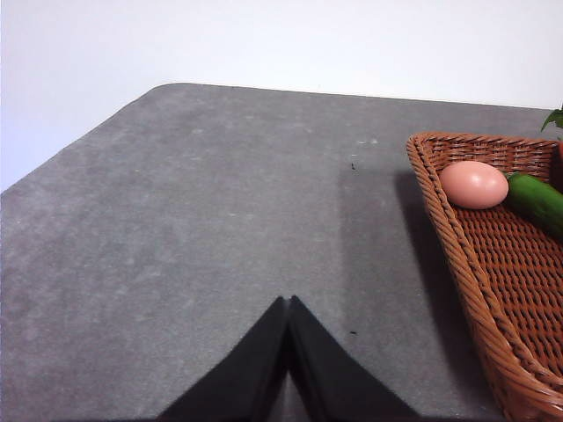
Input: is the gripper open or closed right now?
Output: it looks closed.
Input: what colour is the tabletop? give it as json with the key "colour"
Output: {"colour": "grey"}
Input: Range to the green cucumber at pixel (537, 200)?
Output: Roughly 0.346 m from the viewpoint.
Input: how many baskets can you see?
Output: just one
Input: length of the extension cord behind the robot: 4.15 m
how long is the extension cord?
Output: 4.15 m
